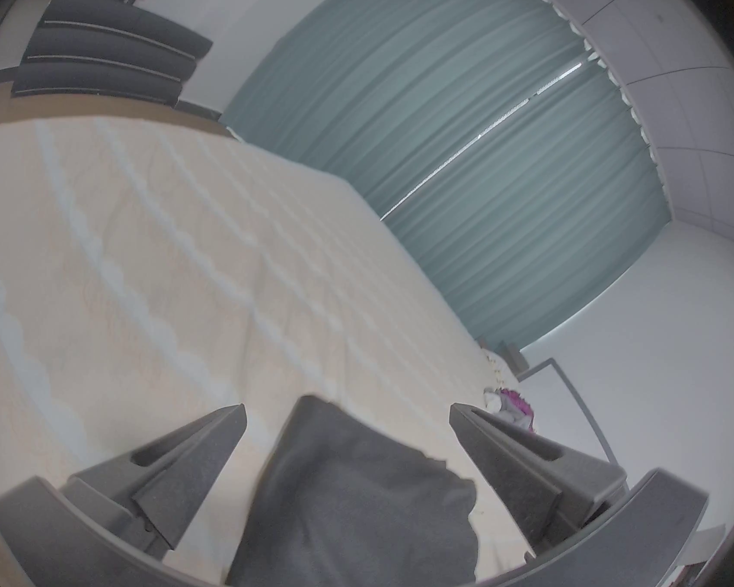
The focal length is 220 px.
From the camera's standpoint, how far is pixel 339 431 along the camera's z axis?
157mm

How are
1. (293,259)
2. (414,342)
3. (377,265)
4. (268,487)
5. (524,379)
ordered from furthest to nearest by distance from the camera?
(524,379) → (377,265) → (414,342) → (293,259) → (268,487)

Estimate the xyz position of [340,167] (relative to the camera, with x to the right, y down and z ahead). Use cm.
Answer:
(-18.1, -91.9, 149.8)

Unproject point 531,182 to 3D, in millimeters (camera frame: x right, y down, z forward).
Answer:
(1191, -798, 1315)

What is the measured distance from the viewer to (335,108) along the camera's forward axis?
132.7 cm

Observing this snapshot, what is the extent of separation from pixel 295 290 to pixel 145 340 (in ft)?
0.55

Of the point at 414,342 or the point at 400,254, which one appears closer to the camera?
the point at 414,342

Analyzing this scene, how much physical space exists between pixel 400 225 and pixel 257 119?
4.725ft

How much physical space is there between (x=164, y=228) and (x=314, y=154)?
167.5cm

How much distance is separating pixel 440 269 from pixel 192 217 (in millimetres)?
1685

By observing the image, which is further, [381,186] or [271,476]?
[381,186]

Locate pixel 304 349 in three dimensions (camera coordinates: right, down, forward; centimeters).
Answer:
(-5.9, 5.3, 20.3)

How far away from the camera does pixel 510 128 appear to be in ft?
3.94

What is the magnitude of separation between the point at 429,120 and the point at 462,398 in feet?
5.40

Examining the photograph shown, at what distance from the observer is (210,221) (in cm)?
19.4

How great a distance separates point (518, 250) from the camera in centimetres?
152.9

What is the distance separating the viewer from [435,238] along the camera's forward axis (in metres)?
1.60

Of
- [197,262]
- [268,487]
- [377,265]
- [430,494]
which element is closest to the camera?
[268,487]

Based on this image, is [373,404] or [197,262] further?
[373,404]

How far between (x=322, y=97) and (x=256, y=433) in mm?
1938

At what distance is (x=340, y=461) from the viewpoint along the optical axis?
0.14m

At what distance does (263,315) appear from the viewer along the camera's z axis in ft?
0.61

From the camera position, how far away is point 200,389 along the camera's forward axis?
105 millimetres
